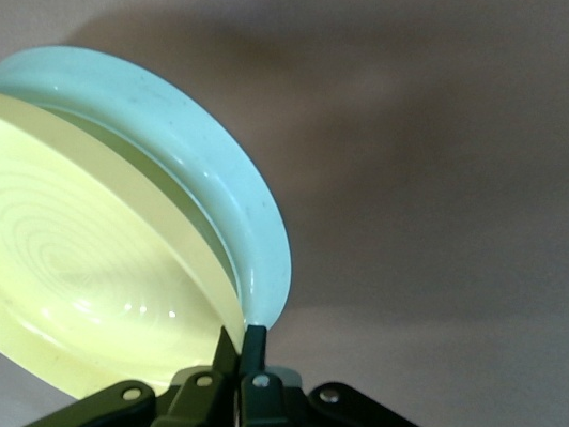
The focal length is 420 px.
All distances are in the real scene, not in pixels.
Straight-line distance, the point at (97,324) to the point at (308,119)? 12.8 cm
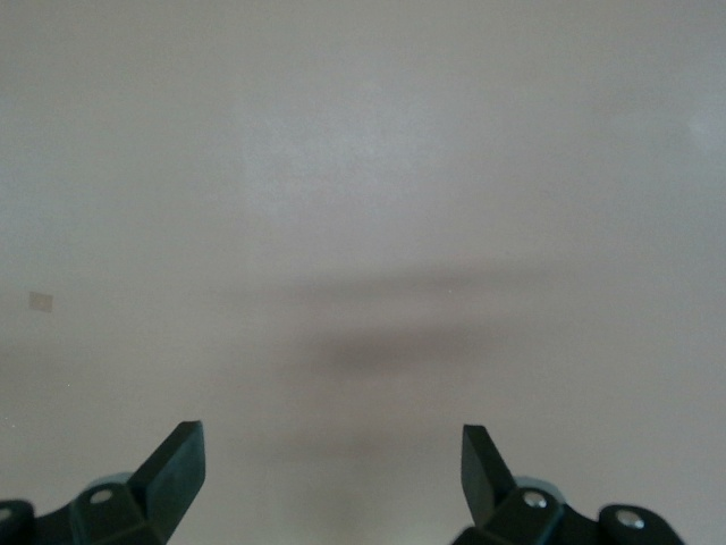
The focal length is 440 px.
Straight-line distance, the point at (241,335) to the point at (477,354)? 30.6 cm
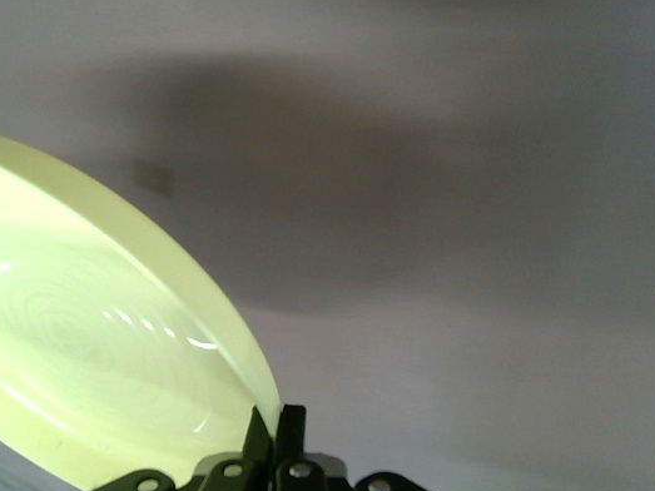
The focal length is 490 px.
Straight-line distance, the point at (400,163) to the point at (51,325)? 19.6 cm
